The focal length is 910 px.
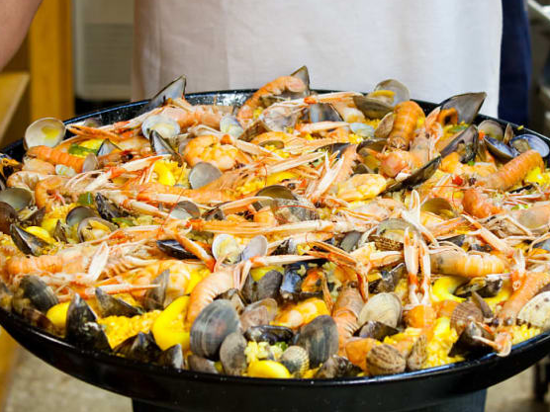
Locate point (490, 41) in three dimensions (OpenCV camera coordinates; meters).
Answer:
(0.37, -0.28, 1.56)

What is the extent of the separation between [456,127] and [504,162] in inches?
4.2

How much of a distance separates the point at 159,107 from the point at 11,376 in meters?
1.49

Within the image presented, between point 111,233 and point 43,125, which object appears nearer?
point 111,233

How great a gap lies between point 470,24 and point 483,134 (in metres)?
0.39

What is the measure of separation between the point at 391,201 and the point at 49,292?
1.30ft

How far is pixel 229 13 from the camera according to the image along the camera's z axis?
1506 millimetres

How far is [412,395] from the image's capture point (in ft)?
2.49

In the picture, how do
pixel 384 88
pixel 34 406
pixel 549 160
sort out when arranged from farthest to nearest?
pixel 34 406
pixel 384 88
pixel 549 160

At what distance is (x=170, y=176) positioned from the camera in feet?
3.72

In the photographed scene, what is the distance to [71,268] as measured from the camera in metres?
0.91

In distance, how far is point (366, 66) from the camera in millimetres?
1522

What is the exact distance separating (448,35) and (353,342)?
851mm

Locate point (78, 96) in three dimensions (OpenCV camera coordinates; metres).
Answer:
(-0.88, -0.49, 4.08)

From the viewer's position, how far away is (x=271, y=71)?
5.02 feet

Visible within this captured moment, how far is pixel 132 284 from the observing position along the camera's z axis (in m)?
0.88

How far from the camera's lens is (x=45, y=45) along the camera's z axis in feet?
9.86

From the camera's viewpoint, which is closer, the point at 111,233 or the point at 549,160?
the point at 111,233

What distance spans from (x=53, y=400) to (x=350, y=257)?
5.87ft

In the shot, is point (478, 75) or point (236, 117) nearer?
point (236, 117)

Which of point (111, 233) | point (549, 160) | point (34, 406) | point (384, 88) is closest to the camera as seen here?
point (111, 233)

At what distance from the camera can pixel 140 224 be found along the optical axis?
1012 millimetres

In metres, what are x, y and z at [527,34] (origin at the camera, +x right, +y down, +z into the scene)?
(0.71, -0.48, 2.55)
